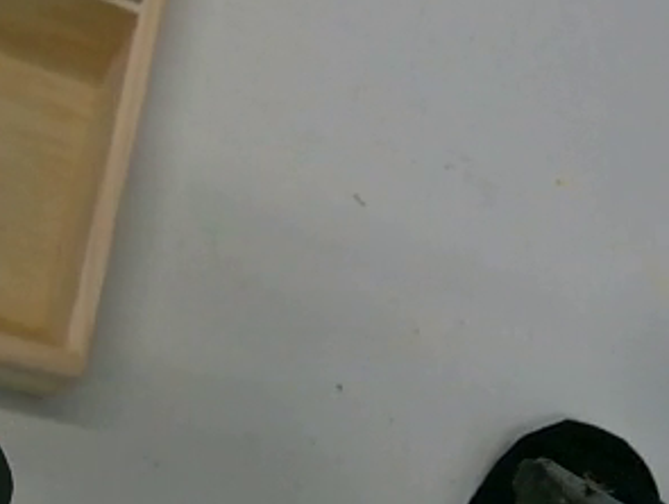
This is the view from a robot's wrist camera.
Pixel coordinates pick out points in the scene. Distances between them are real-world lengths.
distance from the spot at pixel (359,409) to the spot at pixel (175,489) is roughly 8 cm
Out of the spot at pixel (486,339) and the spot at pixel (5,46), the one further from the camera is the spot at pixel (486,339).
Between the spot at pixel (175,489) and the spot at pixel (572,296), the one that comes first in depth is the spot at pixel (175,489).
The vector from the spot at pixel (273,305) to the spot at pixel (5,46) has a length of 12 cm.
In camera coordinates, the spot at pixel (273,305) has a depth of 32 cm.
